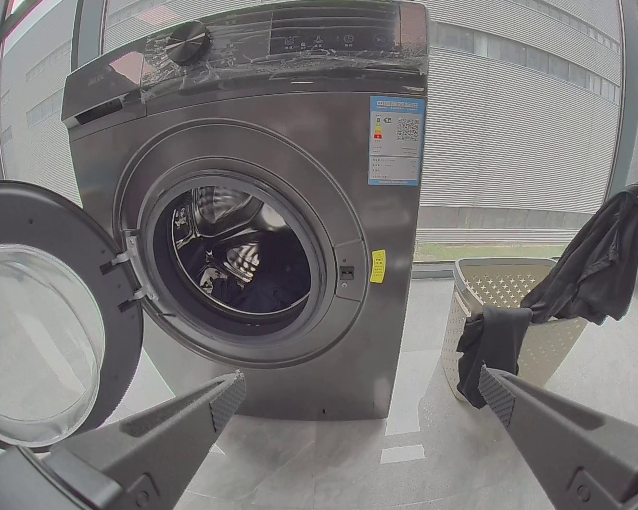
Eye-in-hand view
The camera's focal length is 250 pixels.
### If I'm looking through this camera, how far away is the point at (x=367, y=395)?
~52 cm

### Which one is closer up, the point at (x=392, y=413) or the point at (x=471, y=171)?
The point at (x=392, y=413)

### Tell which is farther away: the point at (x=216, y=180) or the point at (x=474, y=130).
The point at (x=474, y=130)

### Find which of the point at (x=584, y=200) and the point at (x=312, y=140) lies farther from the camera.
The point at (x=584, y=200)

